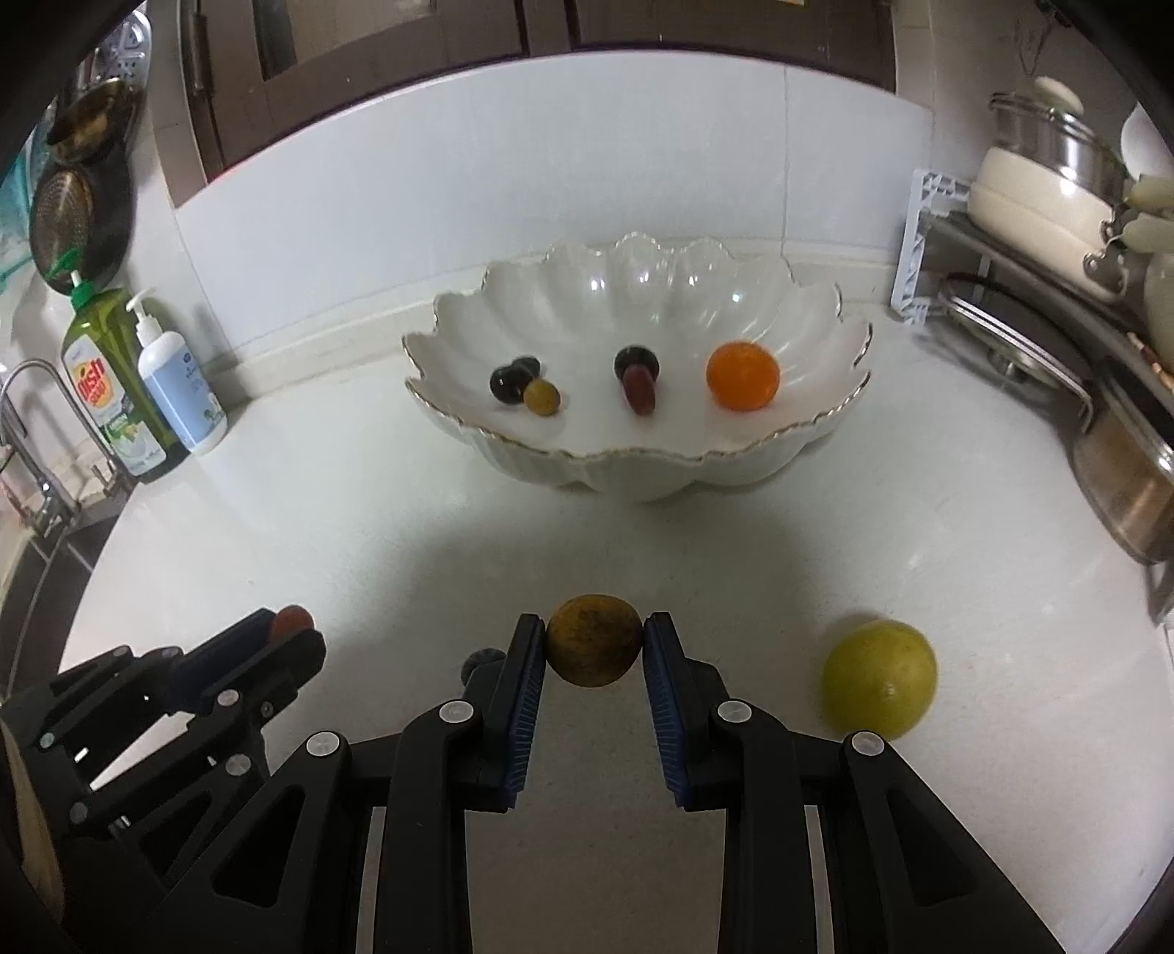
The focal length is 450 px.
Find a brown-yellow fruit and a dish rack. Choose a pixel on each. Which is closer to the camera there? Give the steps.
Brown-yellow fruit: at (593, 634), depth ≈ 11.5 cm
Dish rack: at (943, 243), depth ≈ 27.7 cm
Compare the depths: 11.5 < 27.7
Closer to the camera: brown-yellow fruit
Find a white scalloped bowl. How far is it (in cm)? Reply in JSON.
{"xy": [572, 306], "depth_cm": 34.9}
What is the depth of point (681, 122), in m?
0.273
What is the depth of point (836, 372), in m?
0.220
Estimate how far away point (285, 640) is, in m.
0.117
